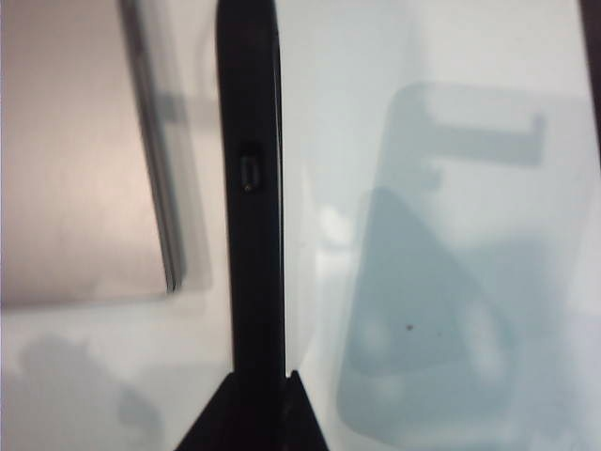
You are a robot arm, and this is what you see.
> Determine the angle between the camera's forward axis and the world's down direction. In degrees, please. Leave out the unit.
15
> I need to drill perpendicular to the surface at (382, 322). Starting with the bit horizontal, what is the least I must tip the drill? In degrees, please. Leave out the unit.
90
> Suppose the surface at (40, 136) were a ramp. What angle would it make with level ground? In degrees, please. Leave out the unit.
0
